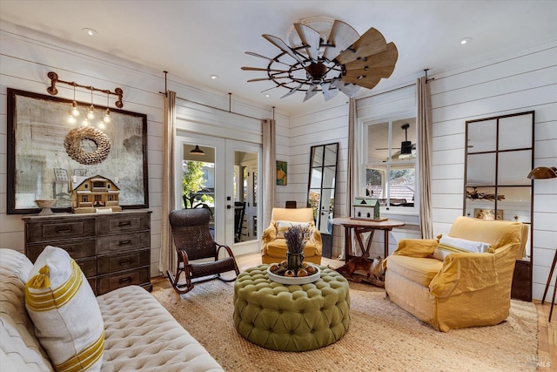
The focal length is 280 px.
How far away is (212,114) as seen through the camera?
15.3ft

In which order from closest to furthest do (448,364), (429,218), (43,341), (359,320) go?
(43,341), (448,364), (359,320), (429,218)

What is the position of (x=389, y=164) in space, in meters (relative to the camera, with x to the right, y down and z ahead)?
(1.80, -0.35, 4.50)

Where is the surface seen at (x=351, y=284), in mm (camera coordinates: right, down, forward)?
(938, 1270, 3582)

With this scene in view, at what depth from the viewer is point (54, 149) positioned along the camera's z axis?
3.09 m

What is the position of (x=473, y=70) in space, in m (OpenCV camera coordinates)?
(2.51, -1.49, 3.57)

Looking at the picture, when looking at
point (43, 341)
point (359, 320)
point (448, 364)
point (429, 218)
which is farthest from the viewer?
point (429, 218)

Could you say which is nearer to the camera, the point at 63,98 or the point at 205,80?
the point at 63,98

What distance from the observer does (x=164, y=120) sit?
3982mm

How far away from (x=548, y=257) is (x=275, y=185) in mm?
3915

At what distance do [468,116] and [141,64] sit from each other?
439 centimetres

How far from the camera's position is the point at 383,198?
458 centimetres

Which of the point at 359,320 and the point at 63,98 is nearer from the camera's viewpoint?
the point at 359,320

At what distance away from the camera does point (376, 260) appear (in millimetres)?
3707

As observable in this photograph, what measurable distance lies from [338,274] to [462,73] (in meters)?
3.15

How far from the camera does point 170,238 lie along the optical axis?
3.93 meters

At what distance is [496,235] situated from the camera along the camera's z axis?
263cm

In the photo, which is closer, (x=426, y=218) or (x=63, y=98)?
(x=63, y=98)

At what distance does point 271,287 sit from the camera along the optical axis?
2.28 metres

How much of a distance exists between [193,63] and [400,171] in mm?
3445

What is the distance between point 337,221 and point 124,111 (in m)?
3.21

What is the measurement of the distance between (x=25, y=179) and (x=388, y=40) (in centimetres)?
420

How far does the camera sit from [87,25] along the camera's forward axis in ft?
9.38
